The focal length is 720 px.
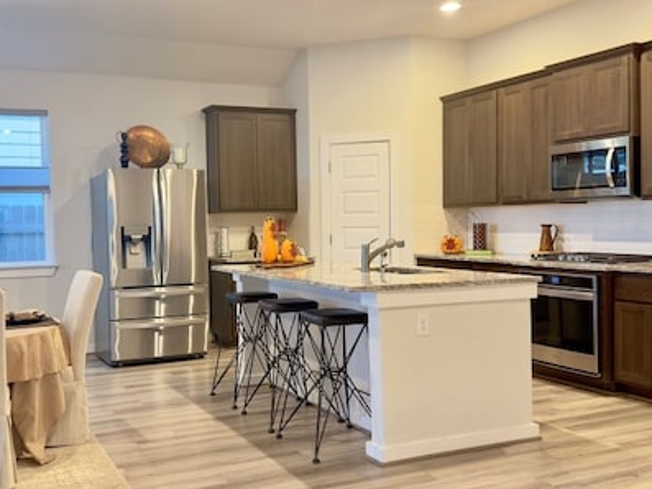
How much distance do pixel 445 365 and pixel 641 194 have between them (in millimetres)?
2307

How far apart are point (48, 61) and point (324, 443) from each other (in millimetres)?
4619

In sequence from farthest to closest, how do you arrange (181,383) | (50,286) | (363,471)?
(50,286) > (181,383) > (363,471)

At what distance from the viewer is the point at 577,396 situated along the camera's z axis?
510 centimetres

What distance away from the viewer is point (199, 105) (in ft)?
24.2

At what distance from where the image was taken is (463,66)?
7.38 m

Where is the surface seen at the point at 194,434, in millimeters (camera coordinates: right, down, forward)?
(-771, 1112, 4200)

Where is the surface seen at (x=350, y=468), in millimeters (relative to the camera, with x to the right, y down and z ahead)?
(119, 1112, 3607)

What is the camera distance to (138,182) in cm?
630

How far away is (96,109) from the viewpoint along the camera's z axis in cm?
693

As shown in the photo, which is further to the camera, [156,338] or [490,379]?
[156,338]

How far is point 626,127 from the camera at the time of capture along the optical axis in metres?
5.28

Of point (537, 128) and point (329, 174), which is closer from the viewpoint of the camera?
point (537, 128)

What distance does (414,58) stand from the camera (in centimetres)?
709

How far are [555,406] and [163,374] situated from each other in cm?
304

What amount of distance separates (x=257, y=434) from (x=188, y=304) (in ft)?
8.30

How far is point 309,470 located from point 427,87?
459 centimetres

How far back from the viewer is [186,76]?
7.25 meters

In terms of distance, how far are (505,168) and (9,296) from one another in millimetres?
4642

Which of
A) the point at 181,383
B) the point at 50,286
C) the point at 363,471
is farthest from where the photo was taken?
the point at 50,286

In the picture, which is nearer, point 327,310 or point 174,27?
point 327,310

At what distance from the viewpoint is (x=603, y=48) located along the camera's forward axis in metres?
5.89

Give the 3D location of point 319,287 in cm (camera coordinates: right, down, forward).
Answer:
(-4, 24, 395)
